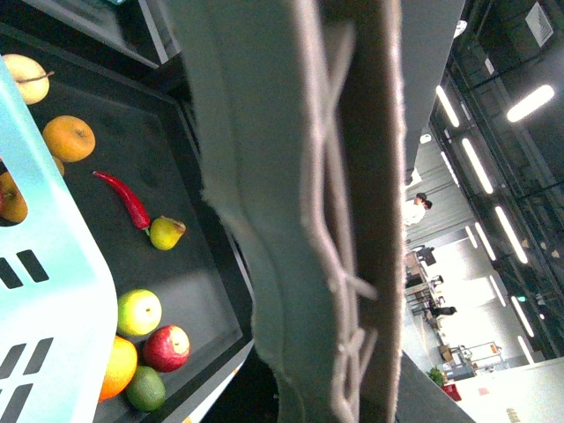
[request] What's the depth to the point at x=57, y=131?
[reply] 56.1 centimetres.
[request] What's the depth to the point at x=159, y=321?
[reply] 60.5 centimetres.
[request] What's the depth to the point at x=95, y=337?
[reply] 19.5 centimetres.
